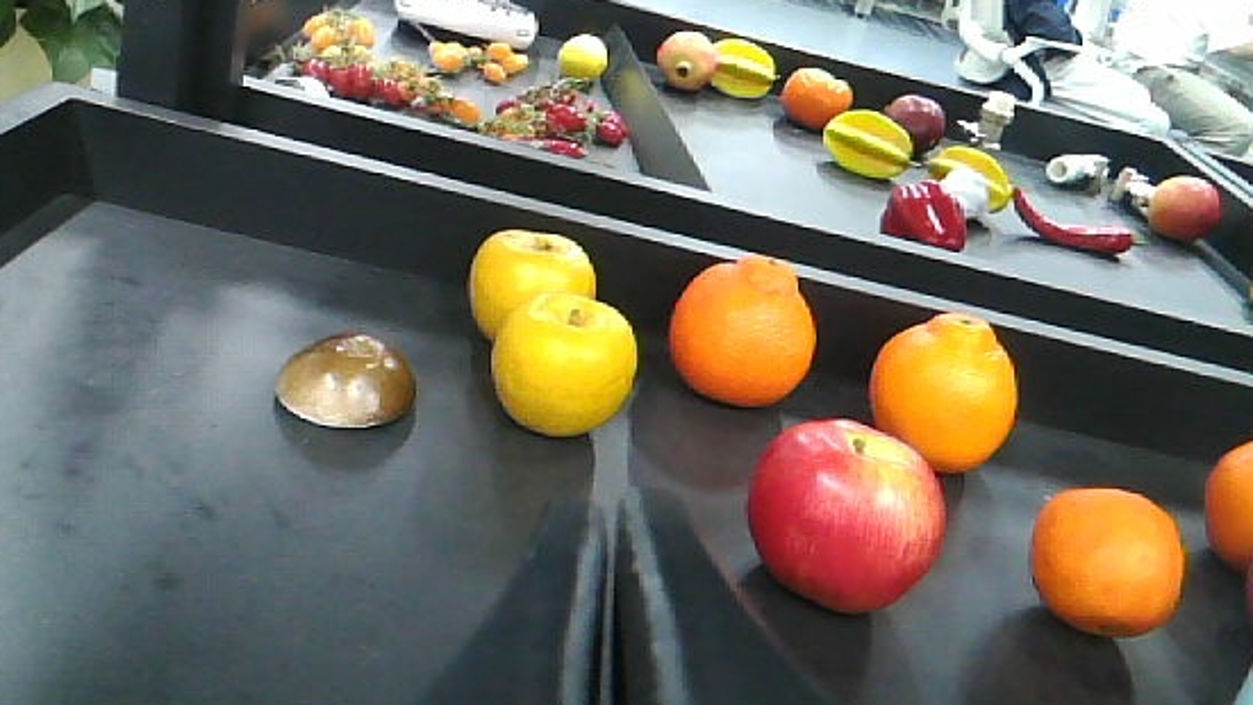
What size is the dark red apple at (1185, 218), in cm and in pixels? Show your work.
Actual span ≈ 7.8 cm
Opposite edges: (1185, 176), (1185, 242)
Span in the image = 242 − 176 = 66 px
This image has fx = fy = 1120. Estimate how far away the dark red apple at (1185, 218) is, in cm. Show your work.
Depth = focal length × actual span / span in the image = 1120 × 7.8 / 66 = 132.4 cm
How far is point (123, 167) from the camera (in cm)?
75.7
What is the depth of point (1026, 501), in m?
0.720
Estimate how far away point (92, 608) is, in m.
0.441
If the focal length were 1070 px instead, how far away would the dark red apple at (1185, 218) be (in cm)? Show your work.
Depth = focal length × actual span / span in the image = 1070 × 7.8 / 66 = 126.5 cm
